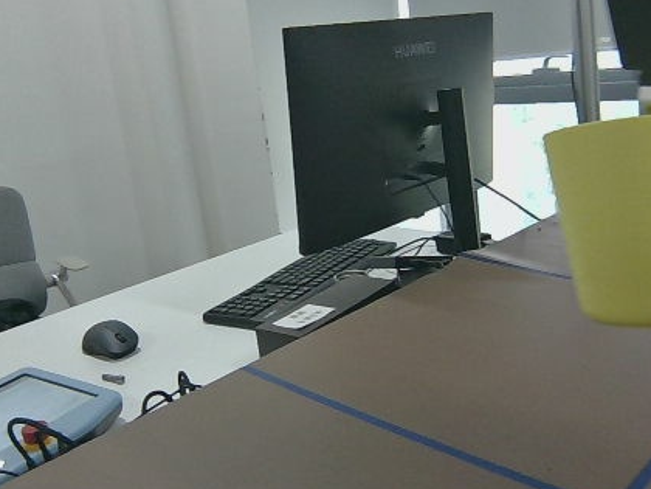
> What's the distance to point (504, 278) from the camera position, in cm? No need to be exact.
~91cm
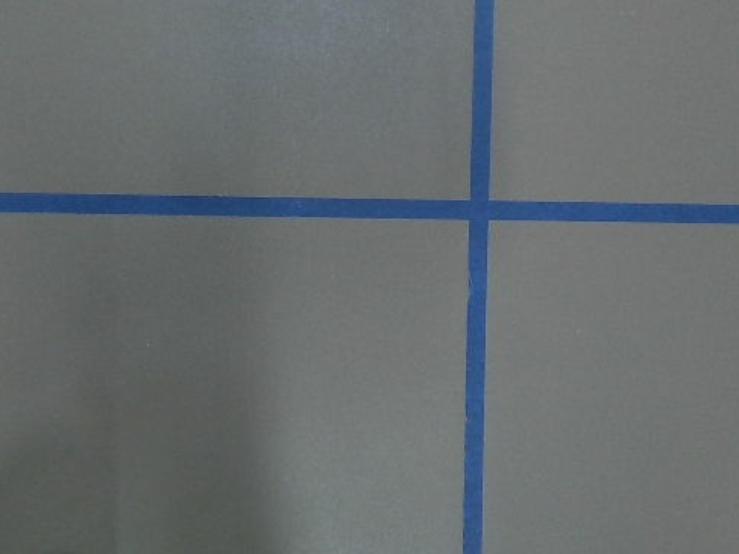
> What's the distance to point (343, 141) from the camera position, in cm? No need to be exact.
~37cm
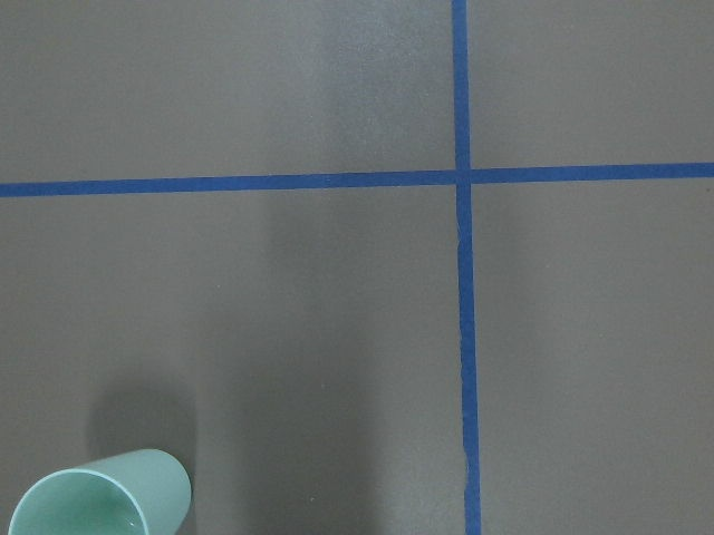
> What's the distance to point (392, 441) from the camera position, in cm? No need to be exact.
~34cm
